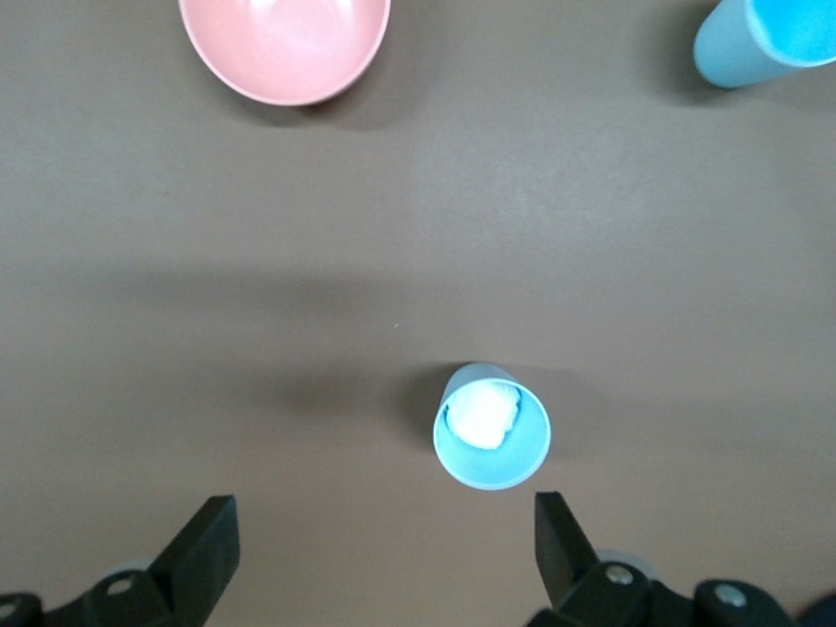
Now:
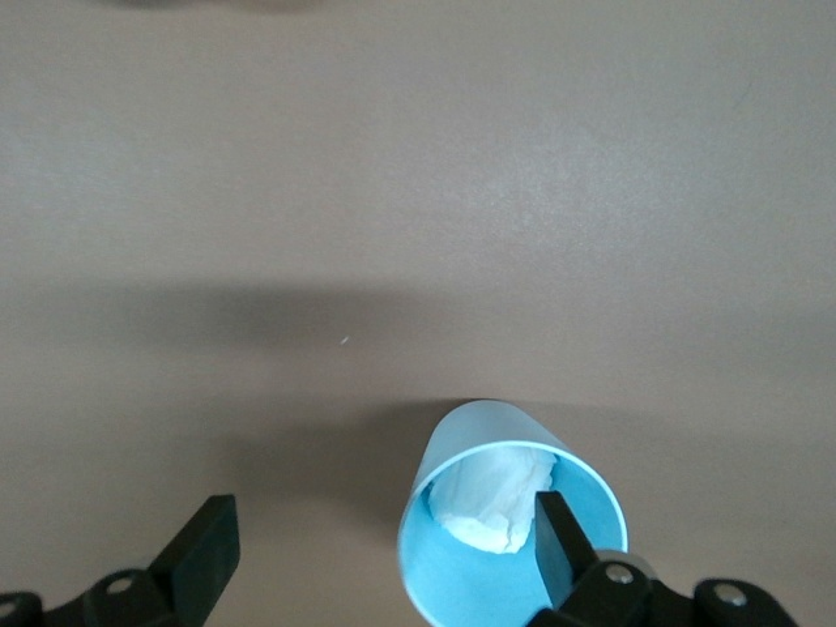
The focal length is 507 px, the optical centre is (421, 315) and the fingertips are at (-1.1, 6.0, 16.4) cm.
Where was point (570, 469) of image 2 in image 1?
[532, 401]
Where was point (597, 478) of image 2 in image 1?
[544, 411]
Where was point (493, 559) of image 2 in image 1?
[484, 452]
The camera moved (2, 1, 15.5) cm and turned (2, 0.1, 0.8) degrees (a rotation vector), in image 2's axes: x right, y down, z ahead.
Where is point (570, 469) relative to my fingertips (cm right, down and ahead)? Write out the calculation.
Match in image 1: (532, 401)
Lens distortion: small
Without the rotation = (532, 401) rotated by (-2, -0.1, -0.8) degrees = (533, 418)
Disparity in y = 418 - 469 = -51 px
Pixels from centre = 418 - 315 = 103 px
Depth = (focal length * move down - pixels from centre * move ahead) / disparity = (507 * 1 - 103 * 15.5) / (-51) = (507 - 1596.5) / (-51) = -1089.5 / (-51) = 21.4 cm
Right of the camera = (x - centre x) * depth / focal length = (570 - 421) * 21.4 / 507 = 6.3 cm
Down from the camera = (y - centre y) * depth / focal length = (469 - 315) * 21.4 / 507 = 6.5 cm
Offset = (right, down, depth) - fingertips = (6.3, 6.5, 21.4) - (-1.1, 6.0, 16.4) = (7.4, 0.5, 5.0) cm
Is that point where the fingertips would close? no
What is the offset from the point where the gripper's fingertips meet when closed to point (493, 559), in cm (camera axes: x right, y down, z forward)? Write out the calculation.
Match in image 1: (484, 452)
Lens distortion: small
Without the rotation = (484, 452) rotated by (-2, -0.1, -0.8) degrees = (486, 470)
Disparity in y = 470 - 559 = -89 px
Pixels from centre = 470 - 315 = 155 px
Depth = (focal length * move down - pixels from centre * move ahead) / disparity = (507 * 1 - 155 * 15.5) / (-89) = (507 - 2402.5) / (-89) = -1895.5 / (-89) = 21.3 cm
Right of the camera = (x - centre x) * depth / focal length = (493 - 421) * 21.3 / 507 = 3.0 cm
Down from the camera = (y - centre y) * depth / focal length = (559 - 315) * 21.3 / 507 = 10.3 cm
Offset = (right, down, depth) - fingertips = (3.0, 10.3, 21.3) - (-1.1, 6.0, 16.4) = (4.1, 4.3, 4.9) cm
Is that point where the fingertips would close? no
